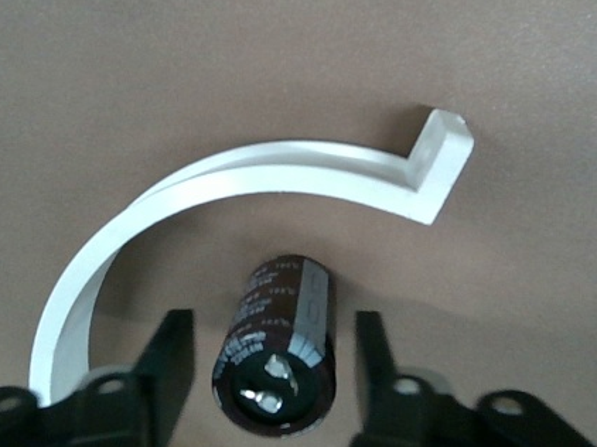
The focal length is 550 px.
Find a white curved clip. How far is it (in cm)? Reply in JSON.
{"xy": [232, 190], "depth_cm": 13.6}
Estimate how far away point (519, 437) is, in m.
0.098
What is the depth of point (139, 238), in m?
0.167
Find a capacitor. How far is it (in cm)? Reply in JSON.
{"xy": [276, 338], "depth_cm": 12.3}
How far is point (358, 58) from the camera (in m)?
0.151
